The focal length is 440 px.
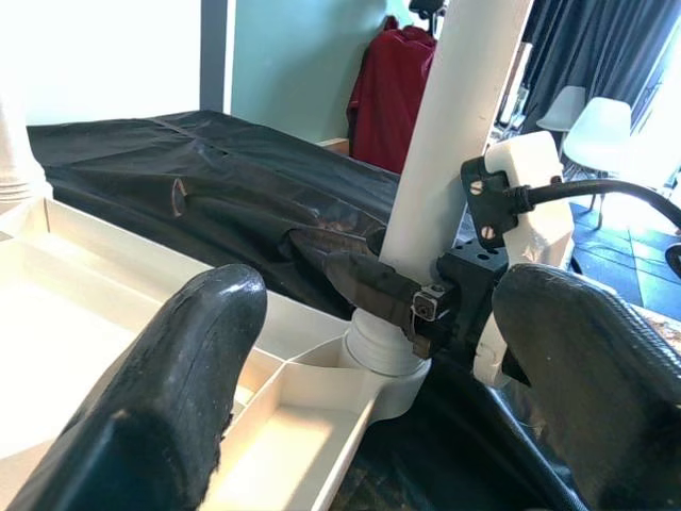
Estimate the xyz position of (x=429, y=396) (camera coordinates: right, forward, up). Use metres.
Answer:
(0.052, 0.271, -0.090)

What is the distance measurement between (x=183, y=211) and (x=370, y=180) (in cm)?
29.9

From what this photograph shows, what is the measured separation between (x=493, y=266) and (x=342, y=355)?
10.4 centimetres

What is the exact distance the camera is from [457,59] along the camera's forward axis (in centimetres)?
19.1

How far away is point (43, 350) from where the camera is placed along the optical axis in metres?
0.227

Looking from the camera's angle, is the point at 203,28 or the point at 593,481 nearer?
the point at 593,481

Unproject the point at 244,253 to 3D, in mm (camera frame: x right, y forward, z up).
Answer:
(-87, 360, 1)

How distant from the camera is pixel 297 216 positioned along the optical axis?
429mm

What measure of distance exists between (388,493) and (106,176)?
377 mm

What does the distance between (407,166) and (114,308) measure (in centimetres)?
19.3

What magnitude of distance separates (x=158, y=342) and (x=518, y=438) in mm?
232

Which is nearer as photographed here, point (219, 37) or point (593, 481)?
point (593, 481)

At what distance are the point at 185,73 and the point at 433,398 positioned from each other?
76.4cm

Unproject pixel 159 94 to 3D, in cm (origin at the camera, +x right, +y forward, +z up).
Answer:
(-34.0, 75.8, 29.0)

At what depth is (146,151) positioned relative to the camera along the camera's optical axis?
50.6cm

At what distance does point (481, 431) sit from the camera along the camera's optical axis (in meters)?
0.250

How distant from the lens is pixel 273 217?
1.330ft

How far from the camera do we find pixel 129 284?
0.288m

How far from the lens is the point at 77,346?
23.4 centimetres

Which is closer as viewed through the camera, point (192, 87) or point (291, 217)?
point (291, 217)

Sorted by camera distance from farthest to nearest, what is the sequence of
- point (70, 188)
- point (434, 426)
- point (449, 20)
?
point (70, 188), point (434, 426), point (449, 20)

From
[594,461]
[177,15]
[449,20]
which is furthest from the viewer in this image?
[177,15]

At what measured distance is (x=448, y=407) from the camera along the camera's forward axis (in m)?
0.264
